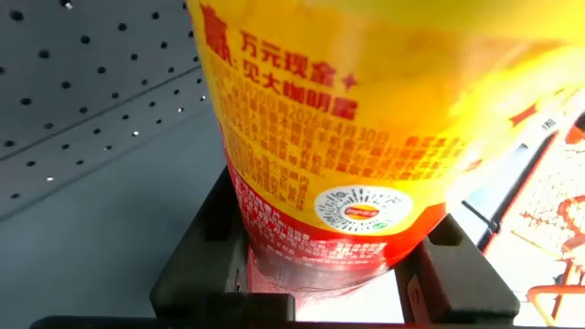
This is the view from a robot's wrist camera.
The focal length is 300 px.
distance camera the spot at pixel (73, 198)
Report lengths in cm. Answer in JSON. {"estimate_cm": 23.5}
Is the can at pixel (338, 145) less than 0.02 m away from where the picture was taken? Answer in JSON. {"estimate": false}
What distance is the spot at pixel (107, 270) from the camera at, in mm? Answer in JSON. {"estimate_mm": 215}
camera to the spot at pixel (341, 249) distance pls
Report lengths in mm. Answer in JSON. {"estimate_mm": 64}
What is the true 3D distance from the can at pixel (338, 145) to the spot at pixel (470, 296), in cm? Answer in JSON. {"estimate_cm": 5.1}
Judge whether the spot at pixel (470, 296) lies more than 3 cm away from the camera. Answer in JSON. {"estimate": true}
